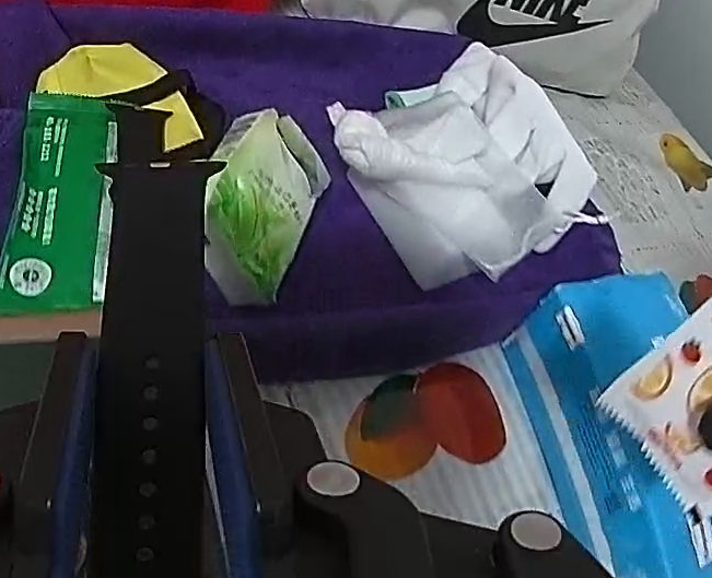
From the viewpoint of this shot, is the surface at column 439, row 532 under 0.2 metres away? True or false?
true
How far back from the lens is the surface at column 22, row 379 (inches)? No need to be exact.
around 7 inches
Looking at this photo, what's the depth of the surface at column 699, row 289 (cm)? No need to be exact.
around 44 centimetres
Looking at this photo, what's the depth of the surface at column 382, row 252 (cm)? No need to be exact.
around 34 centimetres
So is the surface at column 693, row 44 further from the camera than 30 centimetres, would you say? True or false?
true
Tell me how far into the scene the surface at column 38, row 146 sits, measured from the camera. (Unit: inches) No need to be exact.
around 11 inches
